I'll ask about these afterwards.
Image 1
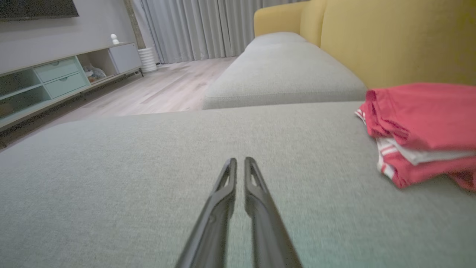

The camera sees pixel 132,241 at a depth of 6.5 inches.
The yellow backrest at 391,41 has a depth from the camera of 18.8 inches.
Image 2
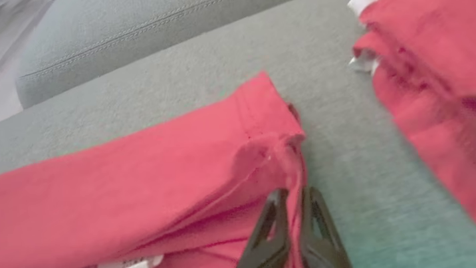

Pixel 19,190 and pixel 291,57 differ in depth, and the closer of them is pixel 19,190.
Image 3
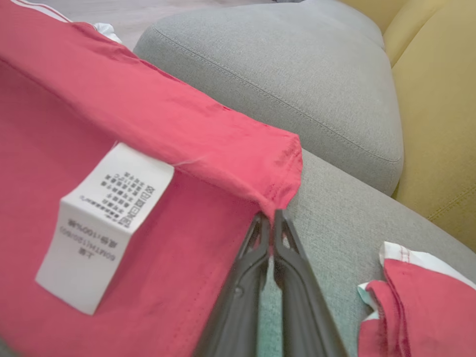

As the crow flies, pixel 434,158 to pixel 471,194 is 3.9 inches.
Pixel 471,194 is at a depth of 11.9 inches.
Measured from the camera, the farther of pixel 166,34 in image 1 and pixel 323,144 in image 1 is pixel 166,34 in image 1.
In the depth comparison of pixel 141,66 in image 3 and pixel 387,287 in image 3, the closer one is pixel 387,287 in image 3.
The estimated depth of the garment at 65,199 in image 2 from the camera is 5.9 inches.
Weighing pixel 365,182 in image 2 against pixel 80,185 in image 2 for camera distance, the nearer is pixel 365,182 in image 2.
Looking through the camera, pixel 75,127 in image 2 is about 8.9 inches away.
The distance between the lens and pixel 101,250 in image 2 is 4.8 inches.
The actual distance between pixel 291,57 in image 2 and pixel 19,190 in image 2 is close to 5.9 inches.
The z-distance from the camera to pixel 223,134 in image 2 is 5.4 inches.
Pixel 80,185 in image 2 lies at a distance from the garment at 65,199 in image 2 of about 0.3 inches.
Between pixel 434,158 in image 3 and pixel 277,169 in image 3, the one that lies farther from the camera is pixel 434,158 in image 3.
